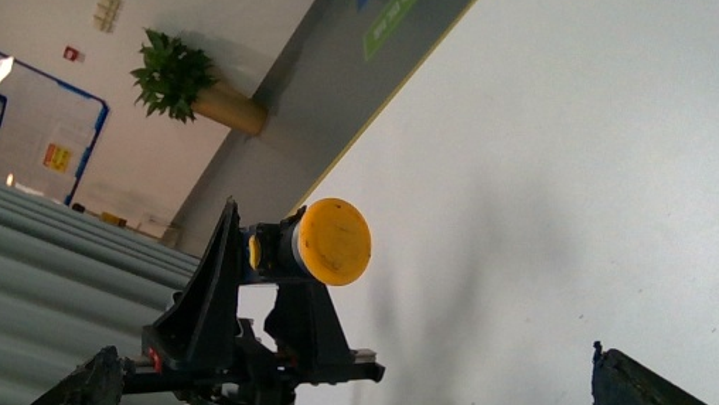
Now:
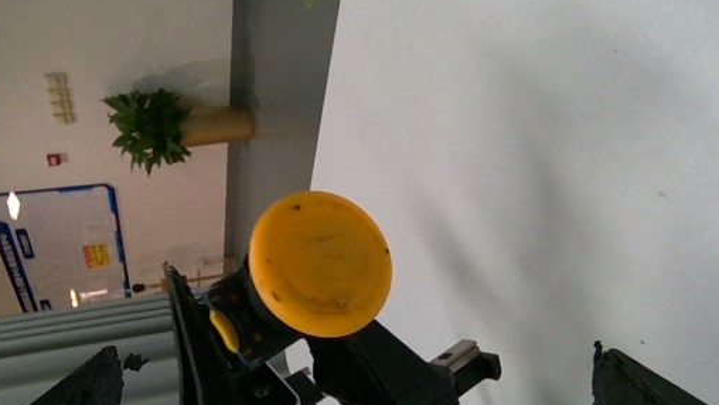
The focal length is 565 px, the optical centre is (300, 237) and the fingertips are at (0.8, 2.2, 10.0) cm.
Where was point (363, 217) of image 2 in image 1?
[367, 231]
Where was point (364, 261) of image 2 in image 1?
[356, 253]
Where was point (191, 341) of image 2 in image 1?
[226, 247]
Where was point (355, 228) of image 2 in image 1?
[361, 234]
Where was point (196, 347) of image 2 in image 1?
[226, 252]
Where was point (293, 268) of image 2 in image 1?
[322, 235]
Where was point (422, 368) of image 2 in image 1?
[343, 343]
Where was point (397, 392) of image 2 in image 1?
[321, 346]
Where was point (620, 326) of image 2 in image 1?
[466, 391]
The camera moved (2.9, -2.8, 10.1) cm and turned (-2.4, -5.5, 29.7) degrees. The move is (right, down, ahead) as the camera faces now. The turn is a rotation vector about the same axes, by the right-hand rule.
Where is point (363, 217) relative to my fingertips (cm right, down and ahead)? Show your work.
Match in image 1: (367, 231)
Lens distortion: small
Without the rotation = (367, 231) rotated by (2.4, 5.5, -29.7) degrees = (402, 161)
Shift in y = 161 - 217 = -56 px
Pixels from centre = 161 - 237 = -76 px
Depth = (focal length · move down - pixels from centre · move ahead) / shift = (565 · (-2.8) - (-76) · 10.1) / (-56) = (-1582 - (-767.6)) / (-56) = -814.4 / (-56) = 14.5 cm
Right of the camera = (x - centre x) · depth / focal length = (363 - 300) · 14.5 / 565 = 1.6 cm
Down from the camera = (y - centre y) · depth / focal length = (217 - 237) · 14.5 / 565 = -0.5 cm
From the fingertips = (right, down, depth) - fingertips = (1.6, -0.5, 14.5) - (0.8, 2.2, 10.0) = (0.8, -2.7, 4.5) cm
Would the fingertips close on that exact spot? no
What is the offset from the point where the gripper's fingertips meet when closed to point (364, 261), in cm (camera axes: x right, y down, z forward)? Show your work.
Match in image 1: (356, 253)
Lens distortion: small
Without the rotation = (356, 253) rotated by (2.4, 5.5, -29.7) degrees = (404, 186)
Shift in y = 186 - 261 = -75 px
Pixels from centre = 186 - 237 = -51 px
Depth = (focal length · move down - pixels from centre · move ahead) / shift = (565 · (-2.8) - (-51) · 10.1) / (-75) = (-1582 - (-515.1)) / (-75) = -1066.9 / (-75) = 14.2 cm
Right of the camera = (x - centre x) · depth / focal length = (364 - 300) · 14.2 / 565 = 1.6 cm
Down from the camera = (y - centre y) · depth / focal length = (261 - 237) · 14.2 / 565 = 0.6 cm
From the fingertips = (right, down, depth) - fingertips = (1.6, 0.6, 14.2) - (0.8, 2.2, 10.0) = (0.8, -1.6, 4.2) cm
Would the fingertips close on that exact spot? no
